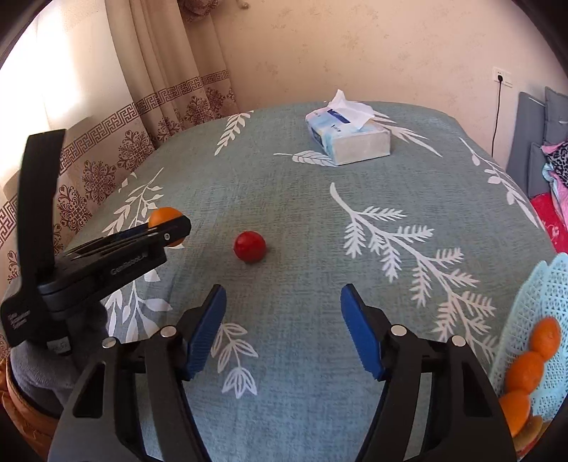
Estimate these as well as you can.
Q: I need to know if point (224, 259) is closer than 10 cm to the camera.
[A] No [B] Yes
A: [A]
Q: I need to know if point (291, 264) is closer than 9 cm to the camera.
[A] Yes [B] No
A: [B]
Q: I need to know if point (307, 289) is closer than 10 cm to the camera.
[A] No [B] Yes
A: [A]
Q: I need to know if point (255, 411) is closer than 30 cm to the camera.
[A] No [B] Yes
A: [B]
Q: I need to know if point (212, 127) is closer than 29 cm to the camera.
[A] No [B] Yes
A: [A]
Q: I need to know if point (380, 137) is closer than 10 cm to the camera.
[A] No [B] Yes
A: [A]
